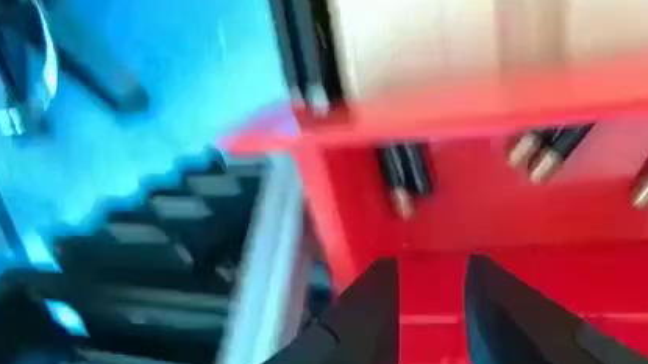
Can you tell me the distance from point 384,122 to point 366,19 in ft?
0.341

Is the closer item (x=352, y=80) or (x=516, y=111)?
(x=516, y=111)

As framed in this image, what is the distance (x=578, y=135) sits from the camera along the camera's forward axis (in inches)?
7.14

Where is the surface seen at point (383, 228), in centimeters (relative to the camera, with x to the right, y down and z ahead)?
(2.7, 2.1, 22.4)

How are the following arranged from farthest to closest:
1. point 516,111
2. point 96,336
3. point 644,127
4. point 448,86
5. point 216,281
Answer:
point 96,336, point 216,281, point 448,86, point 644,127, point 516,111

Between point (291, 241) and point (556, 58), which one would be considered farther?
point (291, 241)

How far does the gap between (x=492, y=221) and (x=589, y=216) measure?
40 millimetres

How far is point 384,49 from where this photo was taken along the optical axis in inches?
8.29

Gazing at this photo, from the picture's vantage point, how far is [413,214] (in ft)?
0.751

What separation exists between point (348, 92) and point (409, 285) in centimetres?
8.8

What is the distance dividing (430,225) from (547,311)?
15.5 centimetres

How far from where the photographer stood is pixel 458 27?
0.194m

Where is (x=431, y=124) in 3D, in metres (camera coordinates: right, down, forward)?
(0.024, -0.013, 0.110)

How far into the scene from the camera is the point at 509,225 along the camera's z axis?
0.212 metres

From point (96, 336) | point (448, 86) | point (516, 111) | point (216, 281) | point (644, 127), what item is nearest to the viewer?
point (516, 111)

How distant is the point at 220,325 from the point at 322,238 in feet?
0.419

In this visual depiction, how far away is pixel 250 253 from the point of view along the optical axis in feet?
0.715

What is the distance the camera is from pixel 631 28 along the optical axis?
0.167m

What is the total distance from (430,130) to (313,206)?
87 millimetres

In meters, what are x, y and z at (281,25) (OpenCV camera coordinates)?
(-0.018, -0.068, 0.225)

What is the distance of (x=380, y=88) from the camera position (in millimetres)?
218

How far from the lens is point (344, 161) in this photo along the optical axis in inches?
7.74
